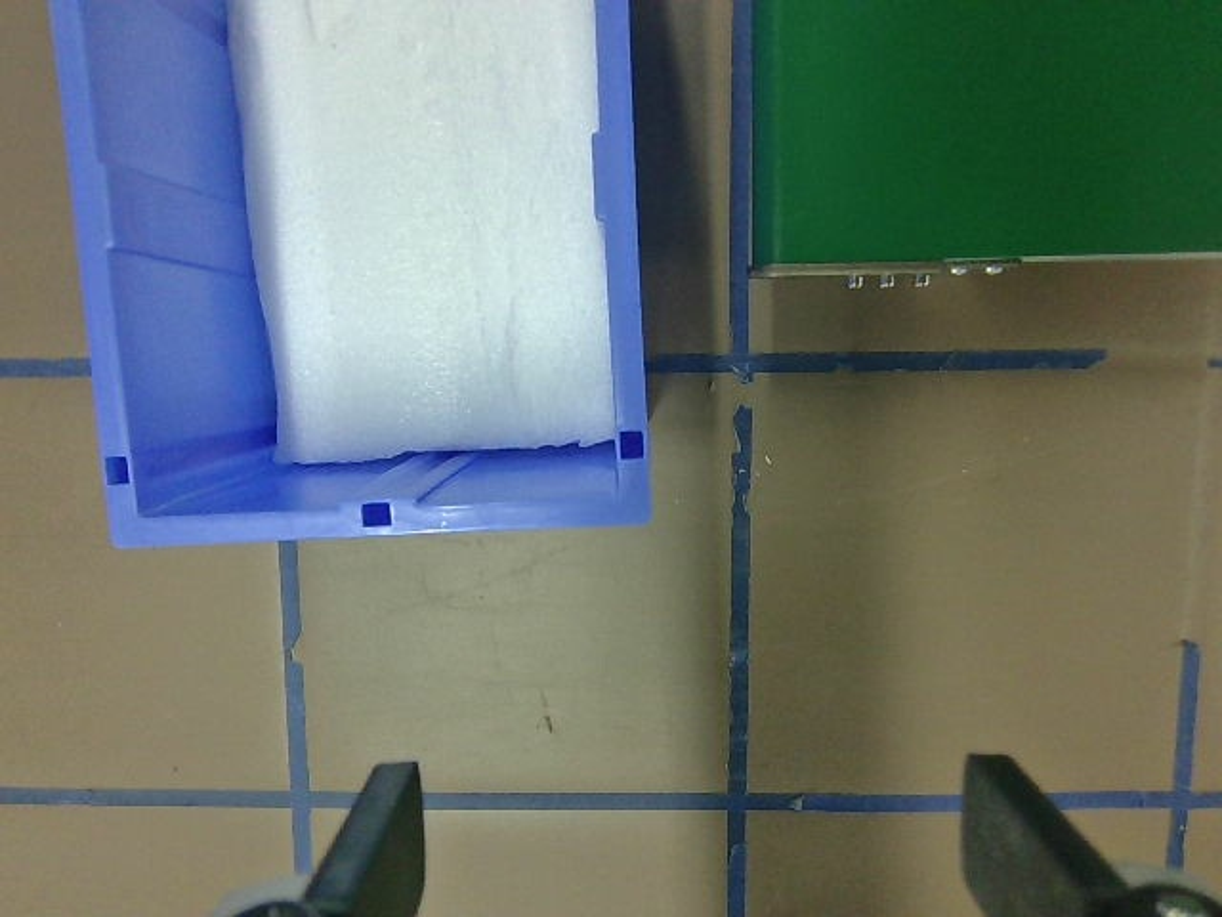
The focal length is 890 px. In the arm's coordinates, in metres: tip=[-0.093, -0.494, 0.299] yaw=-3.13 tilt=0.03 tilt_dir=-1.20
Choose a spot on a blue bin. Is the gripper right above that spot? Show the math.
Blue bin: at (184, 390)
Where the gripper would land: (652, 524)
Gap right in the image: about -0.189 m
Gap up in the image: about 0.075 m
Image right, in the arm's axes = (cos(yaw), sin(yaw)) = (cos(-3.13), sin(-3.13)) = (-1.000, -0.012)
Image up, in the arm's axes = (-sin(yaw), cos(yaw)) = (0.012, -1.000)
Move = gap right * image right + gap up * image up = -0.189 * (-1.000, -0.012) + 0.075 * (0.012, -1.000) = (0.190, -0.073) m
Target = tip + move = (-0.093, -0.494) + (0.190, -0.073) = (0.097, -0.567) m
Length of the move = sqrt(0.190^2 + (-0.073)^2) = 0.204 m
Lined up (within 0.02 m)? 0.204 >= 0.02, so no
